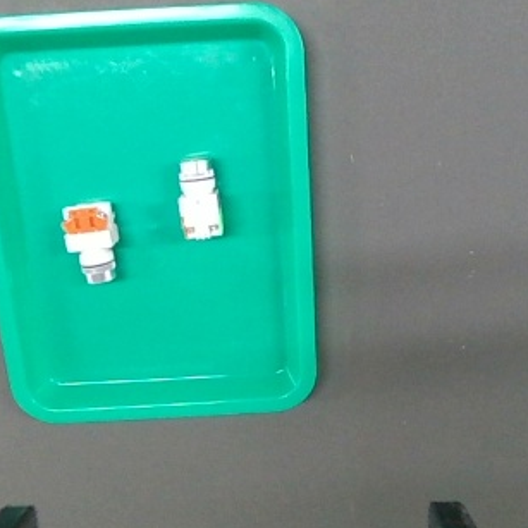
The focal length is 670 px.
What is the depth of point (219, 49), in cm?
52.0
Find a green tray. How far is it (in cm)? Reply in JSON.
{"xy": [85, 107], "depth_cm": 53.1}
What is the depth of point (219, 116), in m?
0.53
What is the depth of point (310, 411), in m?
0.61
